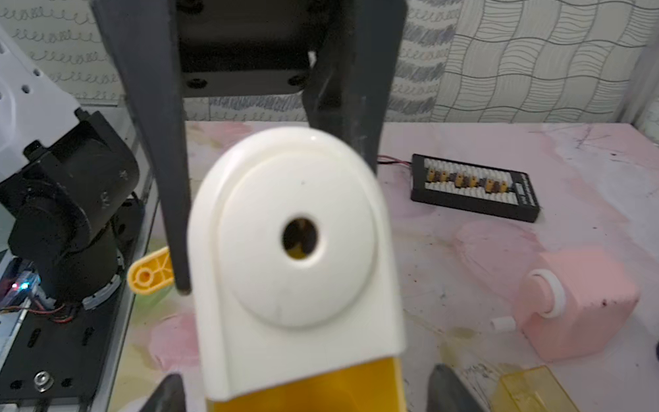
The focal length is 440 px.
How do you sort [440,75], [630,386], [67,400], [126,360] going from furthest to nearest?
[440,75]
[630,386]
[126,360]
[67,400]

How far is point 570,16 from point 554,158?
199 millimetres

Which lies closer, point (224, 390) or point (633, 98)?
point (224, 390)

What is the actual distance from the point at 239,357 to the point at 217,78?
0.329 ft

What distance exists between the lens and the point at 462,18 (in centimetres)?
61.1

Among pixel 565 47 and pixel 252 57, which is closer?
pixel 252 57

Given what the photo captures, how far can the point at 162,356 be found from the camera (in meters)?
0.367

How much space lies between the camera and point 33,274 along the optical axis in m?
0.381

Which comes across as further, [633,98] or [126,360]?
[633,98]

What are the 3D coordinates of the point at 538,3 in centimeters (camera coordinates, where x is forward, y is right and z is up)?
(61.8, 29.6, 27.0)

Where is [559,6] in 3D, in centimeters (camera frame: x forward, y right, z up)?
(62.8, 33.0, 26.9)

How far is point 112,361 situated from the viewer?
357mm

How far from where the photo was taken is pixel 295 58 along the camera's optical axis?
0.165m

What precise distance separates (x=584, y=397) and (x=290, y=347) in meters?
0.378

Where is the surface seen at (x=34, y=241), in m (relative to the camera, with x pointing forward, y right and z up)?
(0.308, -0.211, -0.023)

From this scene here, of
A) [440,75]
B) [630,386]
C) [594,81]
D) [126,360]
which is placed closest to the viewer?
[126,360]

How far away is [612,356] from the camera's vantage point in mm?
422

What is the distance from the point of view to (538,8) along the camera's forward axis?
624mm

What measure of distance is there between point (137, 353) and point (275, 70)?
0.950 ft

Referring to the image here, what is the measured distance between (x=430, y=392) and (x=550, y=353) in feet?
1.131

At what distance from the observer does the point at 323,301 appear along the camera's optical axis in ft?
0.316

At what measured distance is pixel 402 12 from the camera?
5.19 inches

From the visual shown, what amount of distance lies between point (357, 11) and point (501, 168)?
1.603 feet
